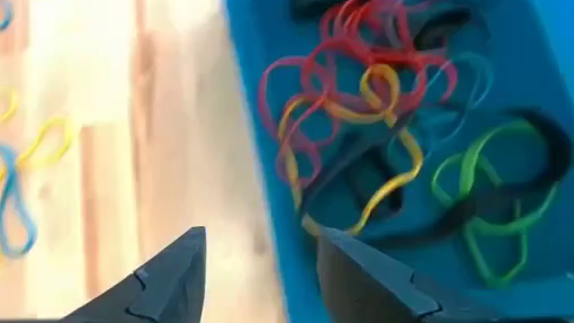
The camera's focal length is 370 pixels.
If you want to line up with the blue bin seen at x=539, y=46, is it a left or a right move?

right

Still short of the blue bin after the jaws advance 200 millimetres straight ahead? (yes/no)

No.

